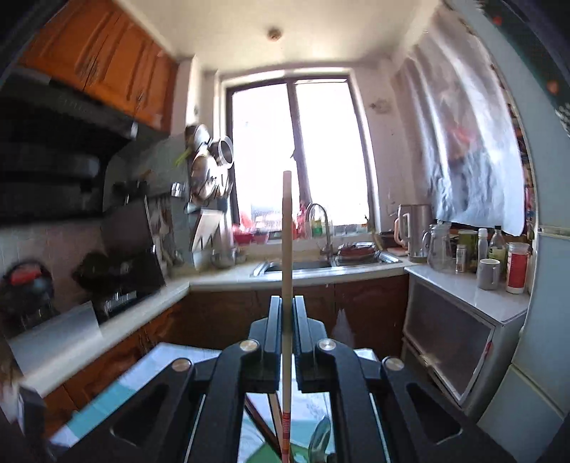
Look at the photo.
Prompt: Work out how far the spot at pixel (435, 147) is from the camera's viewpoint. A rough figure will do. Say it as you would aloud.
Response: Ninety-three centimetres

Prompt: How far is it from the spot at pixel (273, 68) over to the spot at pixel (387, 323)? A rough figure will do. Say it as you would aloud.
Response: One hundred ninety-eight centimetres

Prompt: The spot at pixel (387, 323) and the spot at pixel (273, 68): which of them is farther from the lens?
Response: The spot at pixel (273, 68)

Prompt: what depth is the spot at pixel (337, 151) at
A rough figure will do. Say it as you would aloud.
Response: One hundred fifty-two centimetres

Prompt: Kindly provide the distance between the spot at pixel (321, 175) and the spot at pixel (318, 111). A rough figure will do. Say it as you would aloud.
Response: Fifty-six centimetres

